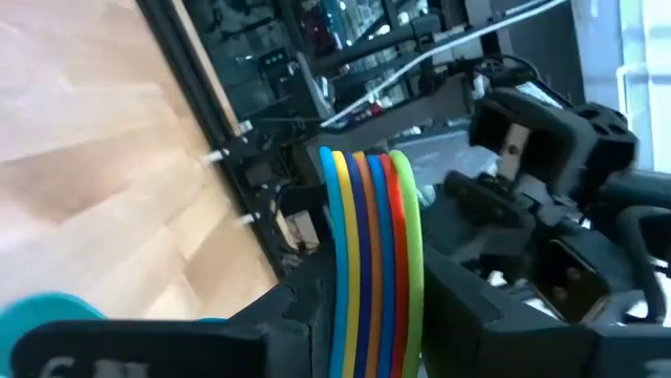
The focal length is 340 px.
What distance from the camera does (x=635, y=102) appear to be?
2497mm

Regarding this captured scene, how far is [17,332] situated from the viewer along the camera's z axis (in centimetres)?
13.6

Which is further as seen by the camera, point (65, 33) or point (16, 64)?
point (65, 33)

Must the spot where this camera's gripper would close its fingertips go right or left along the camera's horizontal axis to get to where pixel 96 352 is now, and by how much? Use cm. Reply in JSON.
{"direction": "left", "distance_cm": 3.6}

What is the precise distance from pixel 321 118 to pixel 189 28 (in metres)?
0.44

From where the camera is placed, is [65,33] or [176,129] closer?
[65,33]

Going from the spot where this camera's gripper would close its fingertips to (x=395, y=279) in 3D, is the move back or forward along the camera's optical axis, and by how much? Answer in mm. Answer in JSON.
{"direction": "back", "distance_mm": 27}

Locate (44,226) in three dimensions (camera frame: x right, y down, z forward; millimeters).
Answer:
(-192, 22, 220)

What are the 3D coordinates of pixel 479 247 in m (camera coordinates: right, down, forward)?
(0.082, 0.032, 0.197)

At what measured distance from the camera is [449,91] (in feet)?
1.67

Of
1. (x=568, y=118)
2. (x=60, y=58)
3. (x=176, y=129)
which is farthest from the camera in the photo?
(x=176, y=129)

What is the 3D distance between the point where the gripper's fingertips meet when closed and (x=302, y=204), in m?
0.86

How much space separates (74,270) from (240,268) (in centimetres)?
24.8

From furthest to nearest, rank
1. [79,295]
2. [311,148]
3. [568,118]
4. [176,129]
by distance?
1. [311,148]
2. [176,129]
3. [79,295]
4. [568,118]

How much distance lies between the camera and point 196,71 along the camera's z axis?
520mm

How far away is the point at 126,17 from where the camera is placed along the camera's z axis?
408mm

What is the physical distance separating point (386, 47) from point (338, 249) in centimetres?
102.9

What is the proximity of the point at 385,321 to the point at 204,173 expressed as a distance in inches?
17.09

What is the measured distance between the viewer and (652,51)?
7.704 feet

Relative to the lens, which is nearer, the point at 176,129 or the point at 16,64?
the point at 16,64

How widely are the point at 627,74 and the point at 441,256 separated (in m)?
3.34

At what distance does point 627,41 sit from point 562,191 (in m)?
3.24

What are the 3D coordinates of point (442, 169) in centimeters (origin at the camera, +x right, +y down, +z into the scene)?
(33.2, -7.4, 107.9)

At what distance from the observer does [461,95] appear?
510 millimetres

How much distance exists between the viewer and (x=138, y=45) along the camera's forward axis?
1.356 feet

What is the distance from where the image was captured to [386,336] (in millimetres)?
82

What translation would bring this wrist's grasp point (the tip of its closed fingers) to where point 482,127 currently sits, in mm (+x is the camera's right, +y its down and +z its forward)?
(77, -59, 95)
